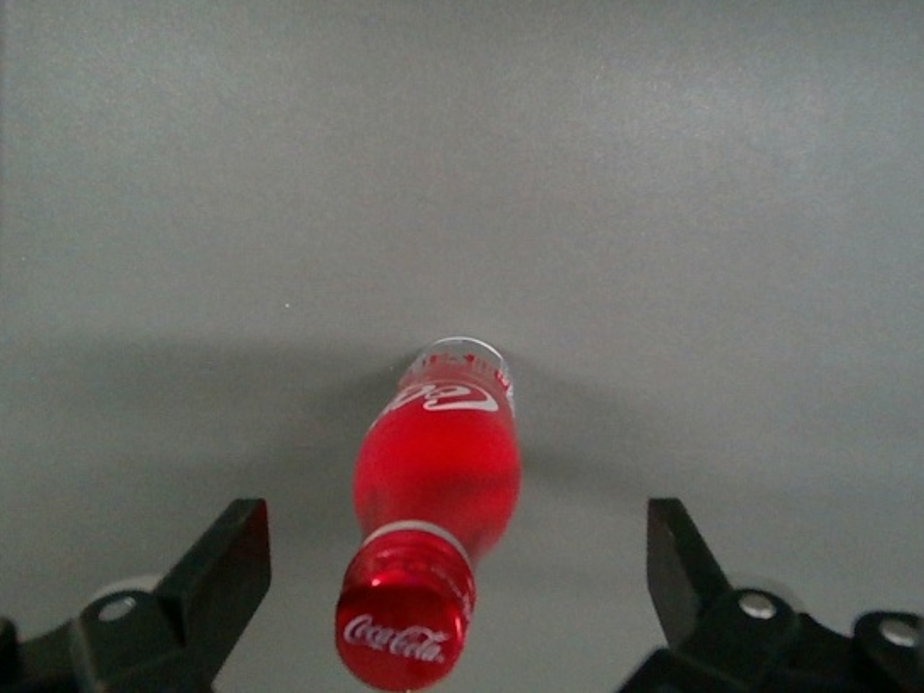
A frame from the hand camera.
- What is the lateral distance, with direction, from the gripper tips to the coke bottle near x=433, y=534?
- 0.002 m left
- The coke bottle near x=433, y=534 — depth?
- about 0.134 m
